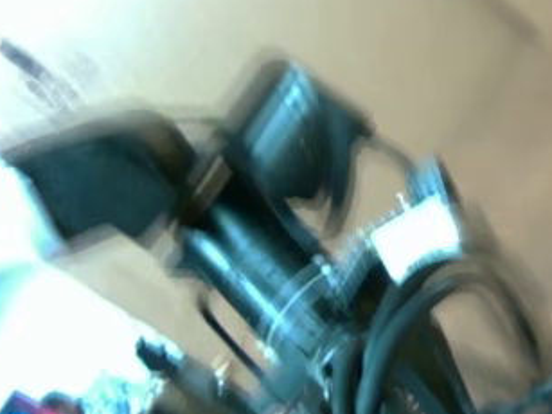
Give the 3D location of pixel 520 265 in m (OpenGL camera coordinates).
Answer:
(0.241, -0.058, -0.547)

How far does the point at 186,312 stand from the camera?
0.948 meters

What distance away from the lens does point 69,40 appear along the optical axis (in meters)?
0.914

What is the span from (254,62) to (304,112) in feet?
2.104

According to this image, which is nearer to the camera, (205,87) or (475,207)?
(475,207)

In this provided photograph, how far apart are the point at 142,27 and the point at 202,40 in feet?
0.287

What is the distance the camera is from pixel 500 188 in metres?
0.709

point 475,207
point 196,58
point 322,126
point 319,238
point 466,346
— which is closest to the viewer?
point 322,126

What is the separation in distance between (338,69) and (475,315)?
1.604 ft

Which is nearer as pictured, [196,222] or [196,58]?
[196,222]

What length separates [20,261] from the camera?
1.096 feet

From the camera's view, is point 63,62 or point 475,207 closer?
point 475,207

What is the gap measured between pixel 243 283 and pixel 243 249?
0.019 m

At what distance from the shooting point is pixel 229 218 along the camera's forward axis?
32.5cm

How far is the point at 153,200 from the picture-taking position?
31.3 cm

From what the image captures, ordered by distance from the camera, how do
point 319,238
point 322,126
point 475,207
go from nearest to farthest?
1. point 322,126
2. point 319,238
3. point 475,207

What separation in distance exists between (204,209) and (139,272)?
635mm

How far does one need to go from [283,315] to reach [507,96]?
2.468 feet

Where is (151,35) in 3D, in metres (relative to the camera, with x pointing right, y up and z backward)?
(-0.182, 0.258, -0.912)

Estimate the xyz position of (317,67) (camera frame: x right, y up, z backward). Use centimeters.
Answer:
(6.7, 21.9, -91.8)

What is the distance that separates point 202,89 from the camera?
3.029 ft

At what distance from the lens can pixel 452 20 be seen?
0.905 metres

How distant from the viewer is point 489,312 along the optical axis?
1.806 ft
